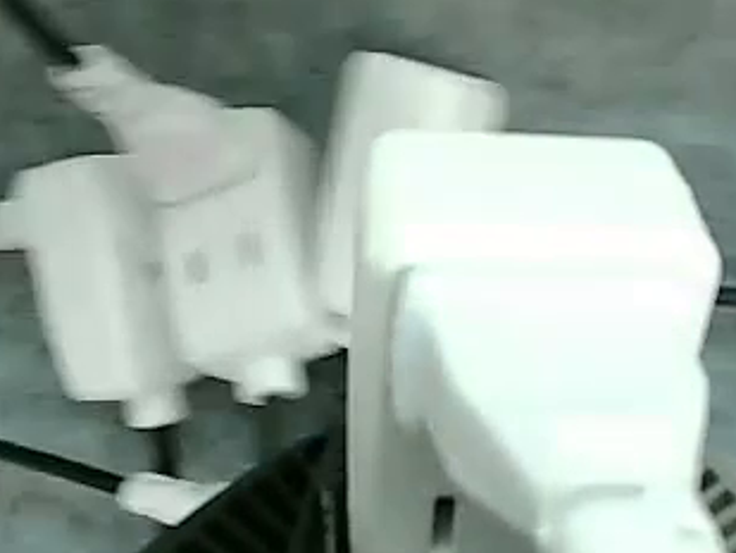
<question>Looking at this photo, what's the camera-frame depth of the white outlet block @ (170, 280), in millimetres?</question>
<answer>214 mm</answer>
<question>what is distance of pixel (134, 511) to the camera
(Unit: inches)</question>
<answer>9.7 in</answer>
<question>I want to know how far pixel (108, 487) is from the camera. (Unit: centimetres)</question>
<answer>24.5 cm</answer>
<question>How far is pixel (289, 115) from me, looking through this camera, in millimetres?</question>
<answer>229 mm</answer>
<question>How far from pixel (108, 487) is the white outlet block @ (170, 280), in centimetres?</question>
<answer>5.9 cm</answer>
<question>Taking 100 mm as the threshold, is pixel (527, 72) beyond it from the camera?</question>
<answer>yep</answer>
